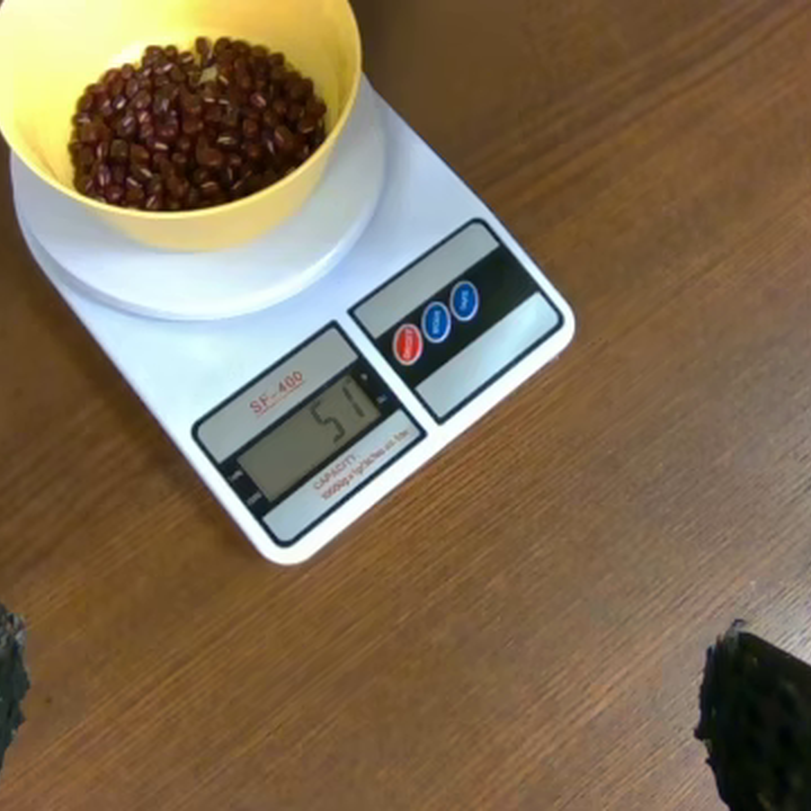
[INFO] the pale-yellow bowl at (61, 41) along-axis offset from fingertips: 21cm
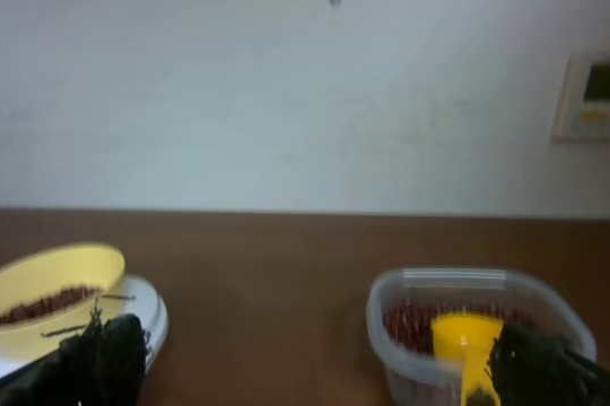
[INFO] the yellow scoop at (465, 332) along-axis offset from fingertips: 16cm
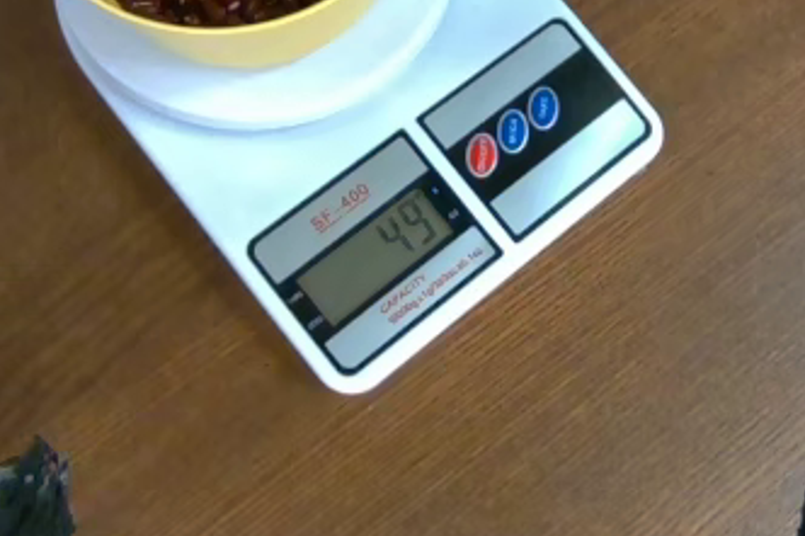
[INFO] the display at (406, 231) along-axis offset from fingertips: 17cm
